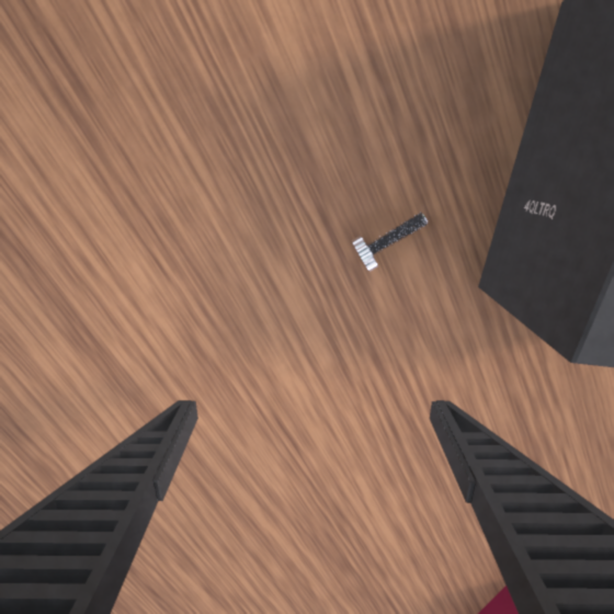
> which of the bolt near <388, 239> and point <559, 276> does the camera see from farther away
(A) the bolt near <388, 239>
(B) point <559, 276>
A
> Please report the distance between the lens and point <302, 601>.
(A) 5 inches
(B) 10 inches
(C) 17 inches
B
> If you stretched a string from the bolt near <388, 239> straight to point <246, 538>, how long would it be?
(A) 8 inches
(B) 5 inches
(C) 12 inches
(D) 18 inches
A
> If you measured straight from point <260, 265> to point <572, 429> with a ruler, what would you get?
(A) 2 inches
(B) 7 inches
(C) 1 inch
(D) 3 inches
B
